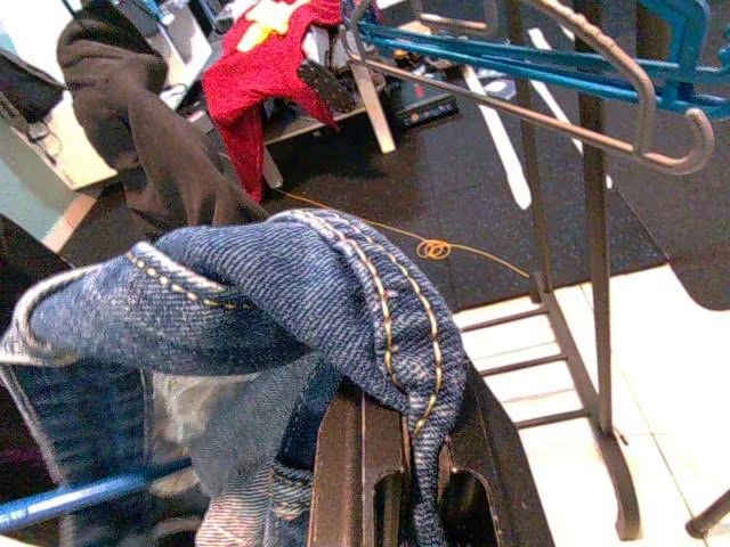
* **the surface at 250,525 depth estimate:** 5.0 inches
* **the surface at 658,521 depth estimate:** 27.9 inches
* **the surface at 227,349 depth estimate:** 3.3 inches
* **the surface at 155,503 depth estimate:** 6.8 inches
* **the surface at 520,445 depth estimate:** 2.8 inches
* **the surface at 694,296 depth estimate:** 34.5 inches
